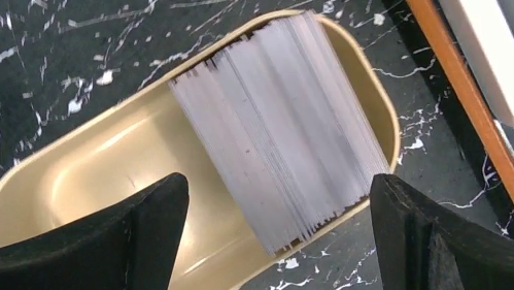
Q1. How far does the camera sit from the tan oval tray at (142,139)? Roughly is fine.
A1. The depth is 215 millimeters.

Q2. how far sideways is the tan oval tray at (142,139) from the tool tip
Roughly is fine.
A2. Approximately 75 millimeters left.

